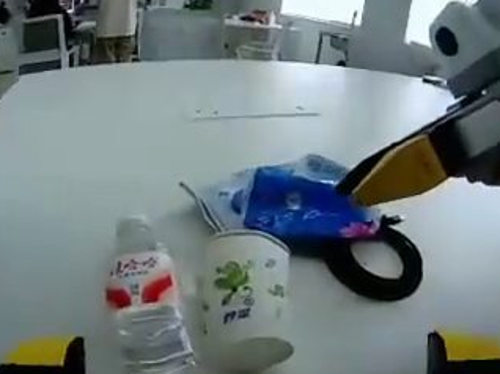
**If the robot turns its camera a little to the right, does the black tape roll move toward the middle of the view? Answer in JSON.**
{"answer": "yes"}

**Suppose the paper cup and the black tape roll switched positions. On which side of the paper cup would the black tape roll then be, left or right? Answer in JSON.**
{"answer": "left"}

